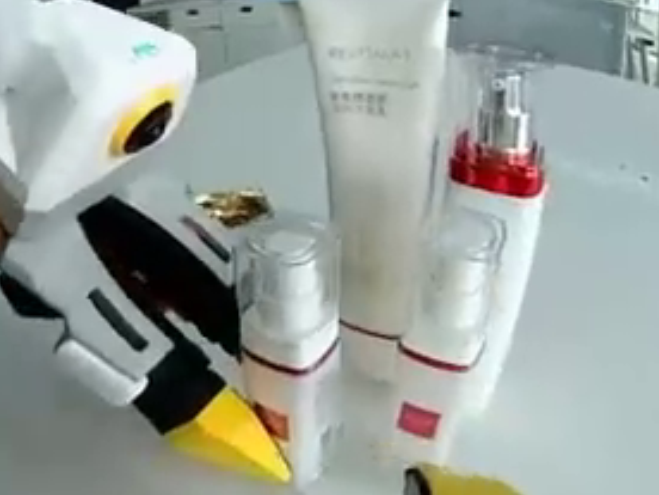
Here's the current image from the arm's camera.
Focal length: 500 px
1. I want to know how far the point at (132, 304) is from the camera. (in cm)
16.0cm
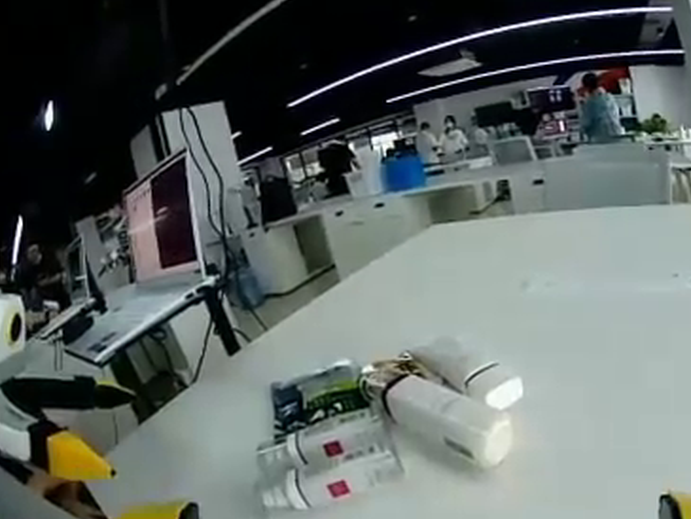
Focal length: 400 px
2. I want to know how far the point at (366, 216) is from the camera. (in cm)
298.4cm
